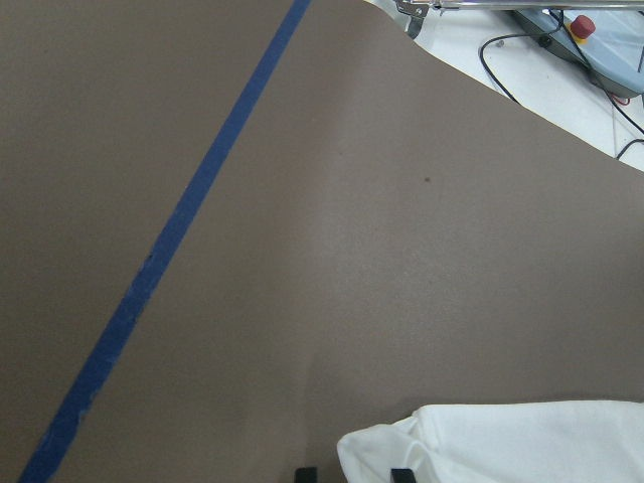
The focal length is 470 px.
The distance of the surface at (351, 93) from the surface at (436, 448) is about 21.5 cm.
Taking depth into account, the surface at (271, 386) and the surface at (311, 156) are 13.1 cm apart.
Of the surface at (209, 107) and the surface at (436, 448), the one farther from the camera is the surface at (209, 107).
